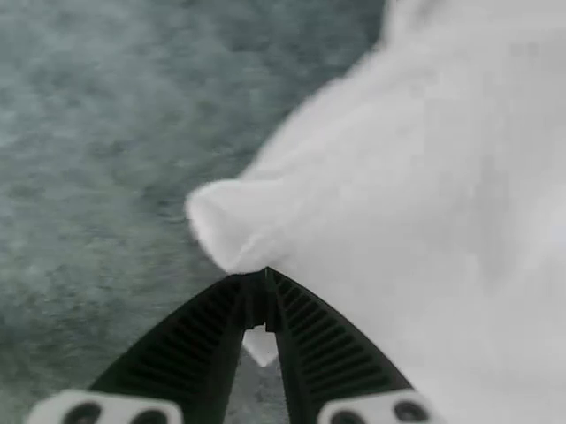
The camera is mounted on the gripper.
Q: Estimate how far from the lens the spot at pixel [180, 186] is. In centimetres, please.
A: About 12.7cm from the camera.
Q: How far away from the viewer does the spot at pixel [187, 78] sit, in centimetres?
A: Maybe 11.3cm.
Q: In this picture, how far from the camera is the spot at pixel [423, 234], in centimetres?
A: 13.3cm from the camera.
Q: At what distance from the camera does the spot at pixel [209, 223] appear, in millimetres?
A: 130mm, roughly.
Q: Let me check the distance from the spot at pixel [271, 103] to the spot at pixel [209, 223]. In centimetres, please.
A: Roughly 4.3cm in a straight line.
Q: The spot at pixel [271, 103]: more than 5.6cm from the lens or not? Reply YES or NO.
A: YES
